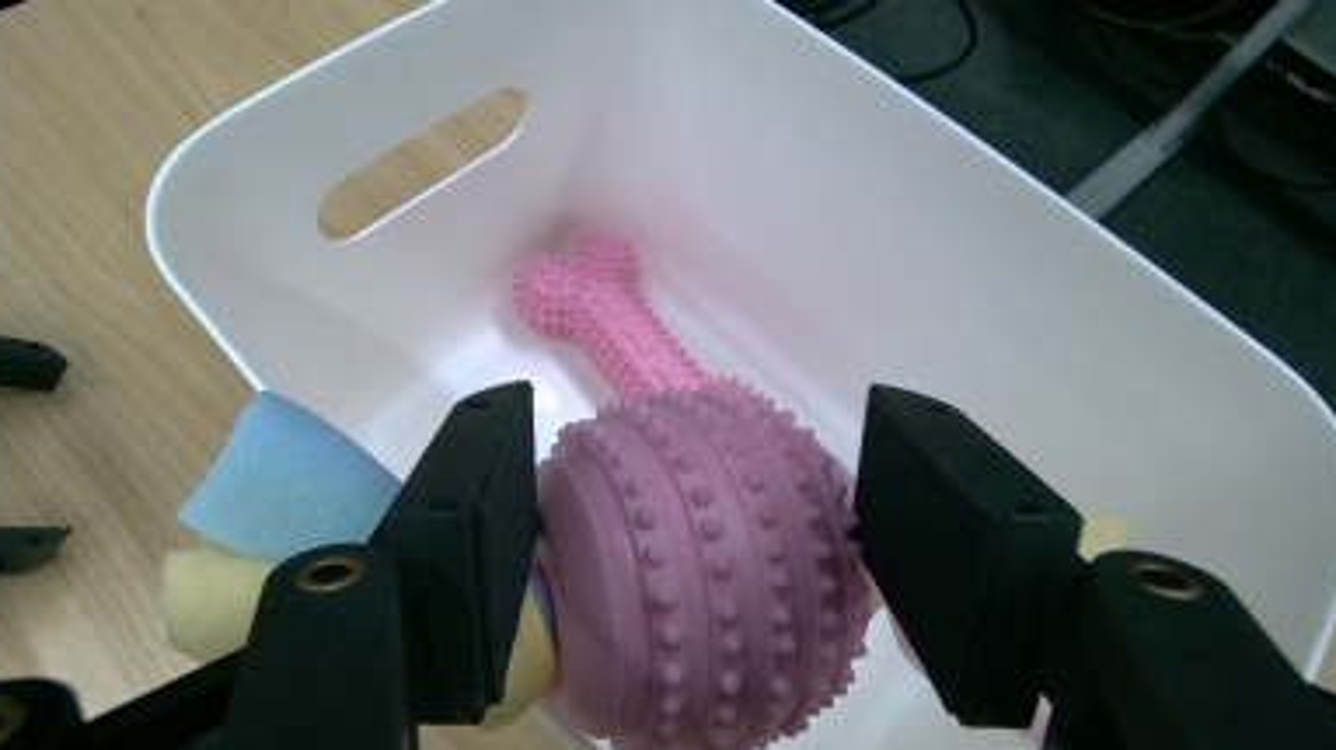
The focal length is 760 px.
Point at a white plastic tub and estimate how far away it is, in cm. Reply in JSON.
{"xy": [1121, 329], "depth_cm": 20.7}
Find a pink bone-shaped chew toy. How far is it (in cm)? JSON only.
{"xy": [605, 315], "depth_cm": 30.4}
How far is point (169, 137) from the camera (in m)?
0.360
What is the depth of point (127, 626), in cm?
26.6
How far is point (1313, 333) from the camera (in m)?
1.274
